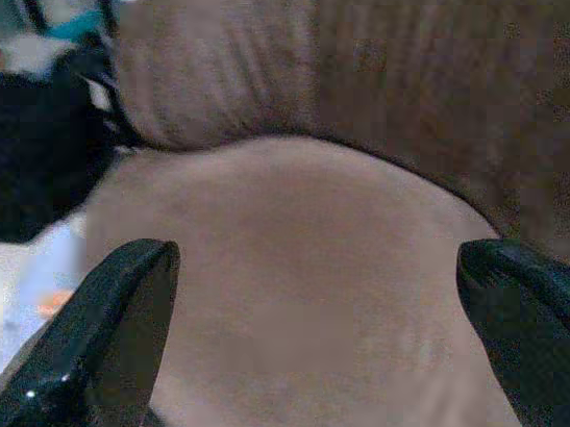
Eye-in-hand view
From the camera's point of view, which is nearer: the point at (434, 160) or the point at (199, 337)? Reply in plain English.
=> The point at (199, 337), I think.
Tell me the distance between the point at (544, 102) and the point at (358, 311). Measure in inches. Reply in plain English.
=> About 14.1 in, straight-line.
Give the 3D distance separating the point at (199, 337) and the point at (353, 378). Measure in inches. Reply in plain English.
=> approx 7.1 in
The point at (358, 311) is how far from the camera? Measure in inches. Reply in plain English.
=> About 19.9 in.
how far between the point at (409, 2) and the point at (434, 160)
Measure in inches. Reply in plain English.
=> I'd say 9.5 in.
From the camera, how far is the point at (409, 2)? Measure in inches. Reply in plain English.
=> About 24.7 in.
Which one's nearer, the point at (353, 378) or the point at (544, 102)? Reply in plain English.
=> The point at (353, 378) is closer.
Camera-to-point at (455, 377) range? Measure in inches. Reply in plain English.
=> About 18.3 in from the camera.
